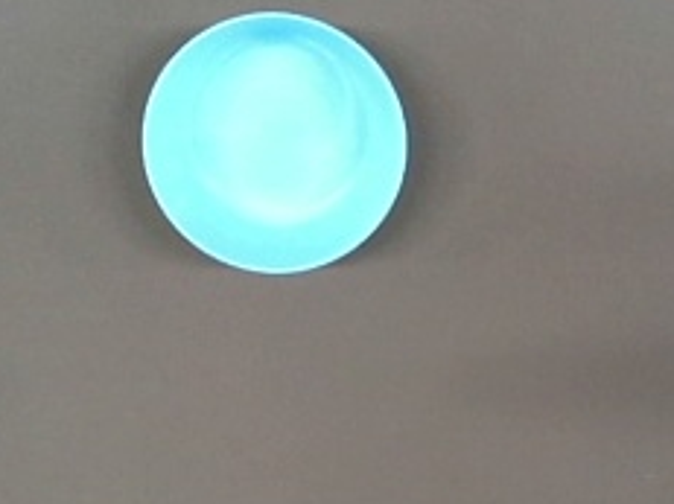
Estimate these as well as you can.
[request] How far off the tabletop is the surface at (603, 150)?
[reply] Its height is 0 millimeters.
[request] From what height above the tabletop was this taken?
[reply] It's 556 millimeters up.
